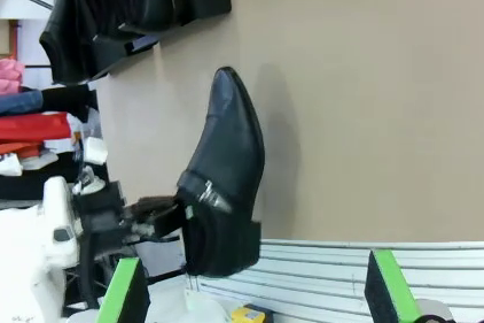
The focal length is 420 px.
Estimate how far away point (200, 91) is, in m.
0.707
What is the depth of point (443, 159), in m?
0.414
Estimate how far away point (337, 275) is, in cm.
70.0
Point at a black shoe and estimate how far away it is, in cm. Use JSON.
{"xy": [220, 179], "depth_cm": 51.4}
